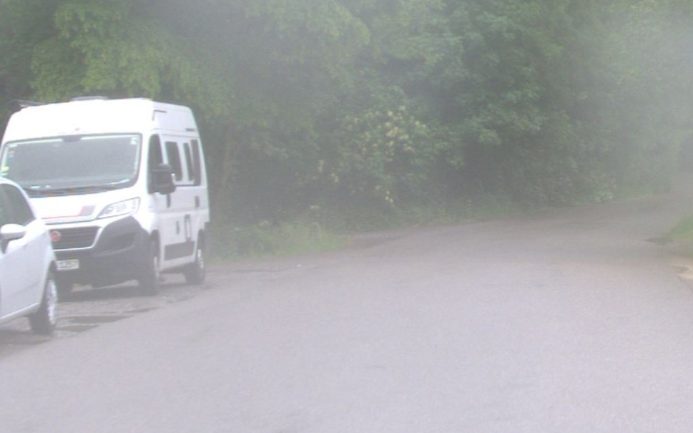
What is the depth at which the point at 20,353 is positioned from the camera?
770 inches

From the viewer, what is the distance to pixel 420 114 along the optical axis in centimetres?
6407

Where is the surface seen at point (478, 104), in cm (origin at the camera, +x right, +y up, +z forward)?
(359, 301, 6633)

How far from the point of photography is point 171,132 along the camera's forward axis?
30071mm

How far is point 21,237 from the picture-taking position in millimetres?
20896

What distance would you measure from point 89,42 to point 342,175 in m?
18.5

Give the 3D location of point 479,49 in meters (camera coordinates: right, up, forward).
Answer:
(3.53, 4.40, 64.90)

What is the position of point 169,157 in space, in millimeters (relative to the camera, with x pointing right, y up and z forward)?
(-2142, 713, 29773)

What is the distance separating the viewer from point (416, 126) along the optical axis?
6375cm

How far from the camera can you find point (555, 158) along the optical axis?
6865 centimetres

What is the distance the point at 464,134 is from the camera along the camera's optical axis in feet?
212

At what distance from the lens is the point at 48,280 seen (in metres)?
22.0

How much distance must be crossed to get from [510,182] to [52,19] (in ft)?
77.2

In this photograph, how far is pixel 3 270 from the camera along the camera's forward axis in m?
20.2
